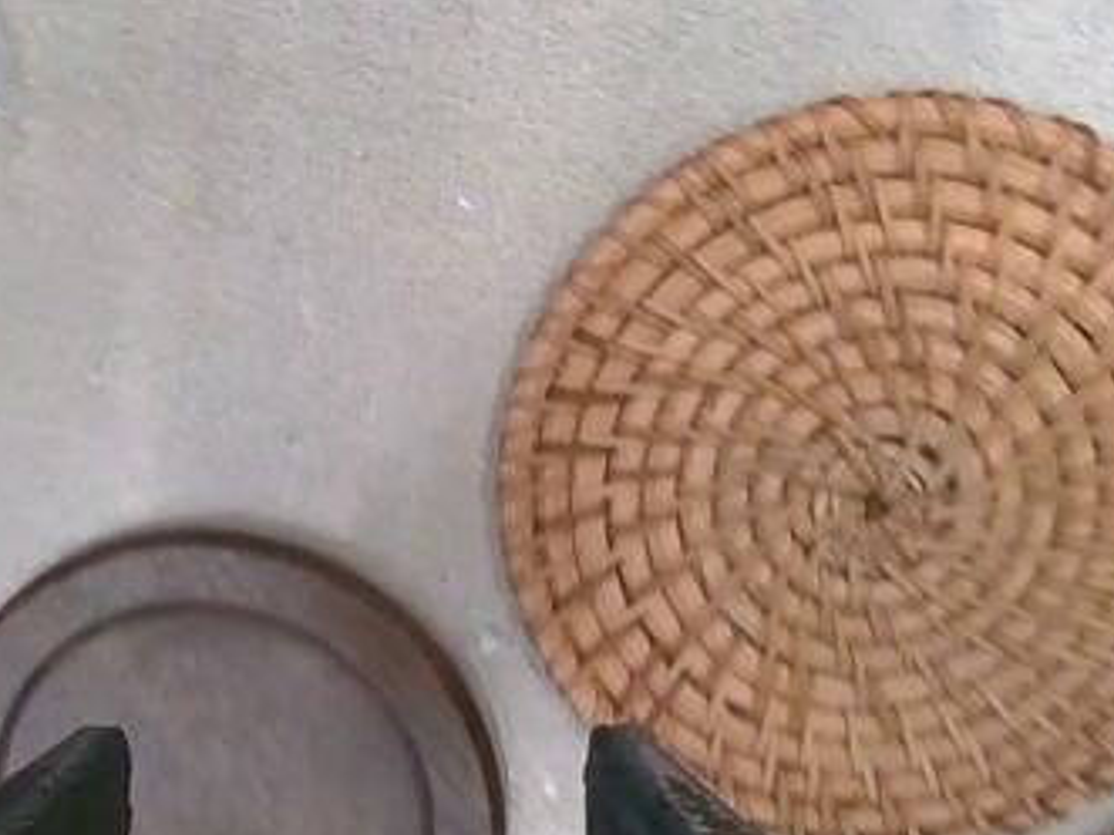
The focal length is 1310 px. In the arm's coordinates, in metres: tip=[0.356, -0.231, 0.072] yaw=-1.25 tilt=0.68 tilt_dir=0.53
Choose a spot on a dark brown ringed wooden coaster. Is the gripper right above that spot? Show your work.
Dark brown ringed wooden coaster: pixel (230, 799)
Where the gripper would land: (419, 658)
Offset right in the image: about -0.029 m
Offset up in the image: about -0.024 m
Image right, in the arm's axes = (cos(yaw), sin(yaw)) = (cos(-1.25), sin(-1.25)) = (0.315, -0.949)
Image up, in the arm's axes = (-sin(yaw), cos(yaw)) = (0.949, 0.315)
Move = offset right * image right + offset up * image up = -0.029 * (0.315, -0.949) + (-0.024) * (0.949, 0.315) = (-0.032, 0.020) m
New position = tip + move = (0.356, -0.231) + (-0.032, 0.020) = (0.324, -0.211) m
Distance to move = sqrt((-0.032)^2 + 0.020^2) = 0.038 m
Lined up (within 0.02 m)? 0.038 >= 0.02, so no
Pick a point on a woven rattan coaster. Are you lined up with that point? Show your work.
Woven rattan coaster: pixel (900, 469)
Where the gripper would land: (419, 658)
Offset right in the image: about 0.066 m
Offset up in the image: about 0.029 m
Image right, in the arm's axes = (cos(yaw), sin(yaw)) = (cos(-1.25), sin(-1.25)) = (0.315, -0.949)
Image up, in the arm's axes = (-sin(yaw), cos(yaw)) = (0.949, 0.315)
Move = offset right * image right + offset up * image up = 0.066 * (0.315, -0.949) + 0.029 * (0.949, 0.315) = (0.048, -0.053) m
New position = tip + move = (0.356, -0.231) + (0.048, -0.053) = (0.404, -0.284) m
Distance to move = sqrt(0.048^2 + (-0.053)^2) = 0.072 m
Lined up (within 0.02 m)? 0.072 >= 0.02, so no
